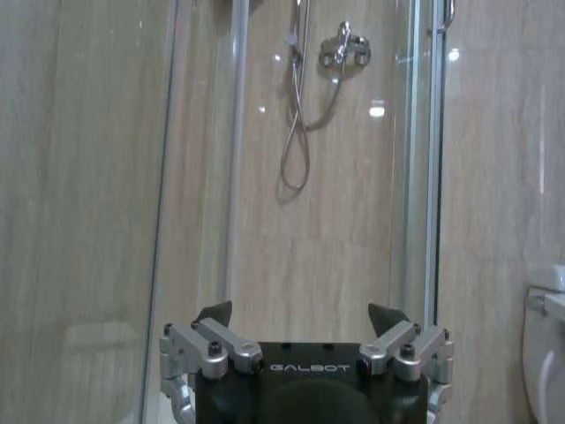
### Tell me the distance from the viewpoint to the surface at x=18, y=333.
417 mm

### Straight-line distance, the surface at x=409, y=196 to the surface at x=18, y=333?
1097 mm

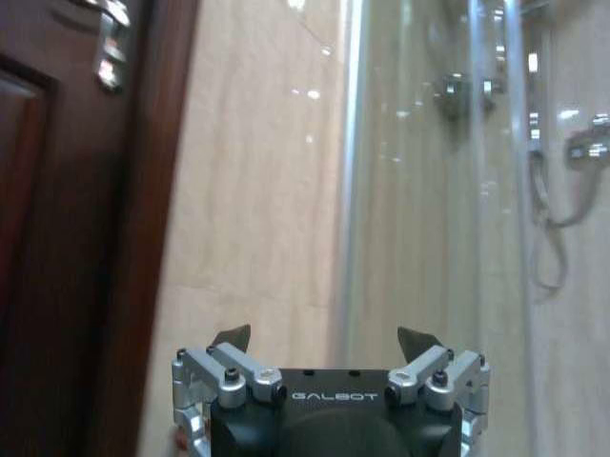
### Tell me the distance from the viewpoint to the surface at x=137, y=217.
564 mm

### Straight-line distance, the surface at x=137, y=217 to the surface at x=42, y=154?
189 mm

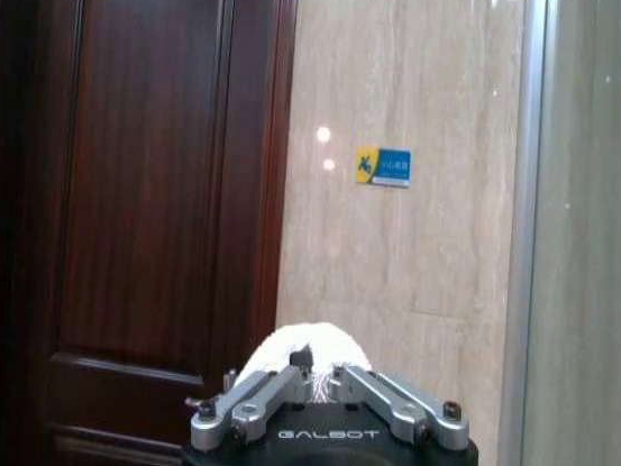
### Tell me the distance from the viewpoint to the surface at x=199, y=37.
957 mm

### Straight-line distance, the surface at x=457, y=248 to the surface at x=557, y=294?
203 mm

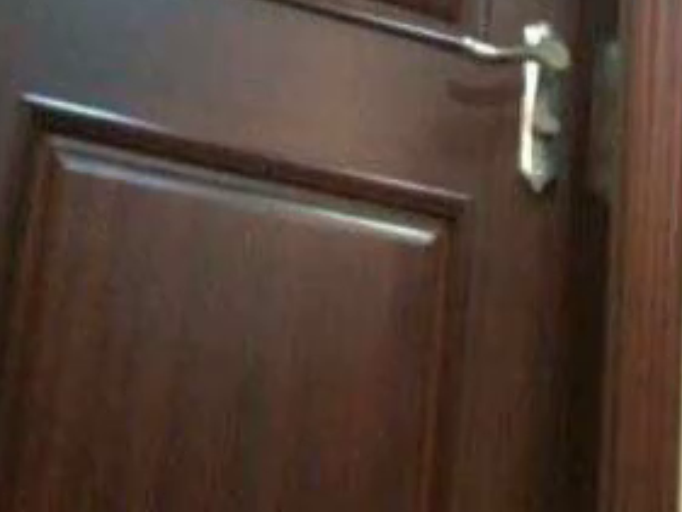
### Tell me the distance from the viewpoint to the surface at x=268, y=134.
803 mm

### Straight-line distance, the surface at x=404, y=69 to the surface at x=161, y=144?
248 mm

